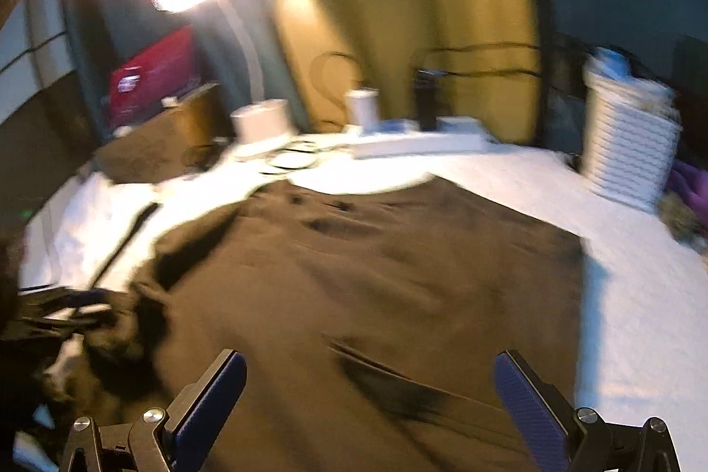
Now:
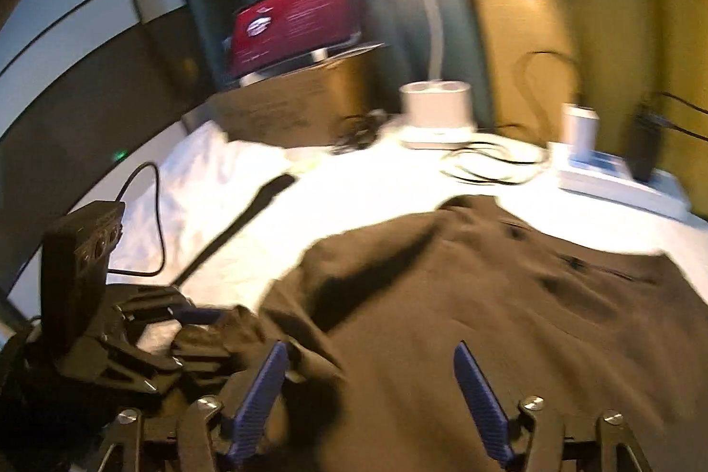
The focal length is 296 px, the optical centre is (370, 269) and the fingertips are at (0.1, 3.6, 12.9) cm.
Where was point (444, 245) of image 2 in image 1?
[242, 220]
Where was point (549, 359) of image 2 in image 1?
[309, 273]
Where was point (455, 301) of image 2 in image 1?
[247, 253]
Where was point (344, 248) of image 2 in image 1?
[174, 235]
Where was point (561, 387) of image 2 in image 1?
[319, 290]
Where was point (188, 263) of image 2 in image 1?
[90, 282]
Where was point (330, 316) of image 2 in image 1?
[169, 280]
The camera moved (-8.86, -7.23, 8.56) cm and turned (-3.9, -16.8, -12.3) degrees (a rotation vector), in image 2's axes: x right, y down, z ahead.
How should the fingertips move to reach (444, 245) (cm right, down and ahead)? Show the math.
In image 1: (242, 220)
Lens distortion: too large to triangulate
Depth ~ 22.6 cm
Right of the camera = (x - centre x) * depth / focal length = (444 - 370) * 22.6 / 296 = 5.7 cm
Down from the camera = (y - centre y) * depth / focal length = (245 - 269) * 22.6 / 296 = -1.8 cm
From the fingertips = (right, down, depth) - fingertips = (5.7, -1.8, 22.6) - (0.1, 3.6, 12.9) = (5.6, -5.4, 9.7) cm
Between the fingers? no
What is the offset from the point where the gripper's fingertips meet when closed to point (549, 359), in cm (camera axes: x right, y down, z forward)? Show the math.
In image 1: (309, 273)
Lens distortion: too large to triangulate
Depth ~ 15.3 cm
Right of the camera ~ 11.1 cm
Down from the camera ~ 5.6 cm
From the fingertips = (right, down, depth) - fingertips = (11.1, 5.6, 15.3) - (0.1, 3.6, 12.9) = (11.0, 2.0, 2.4) cm
Between the fingers? no
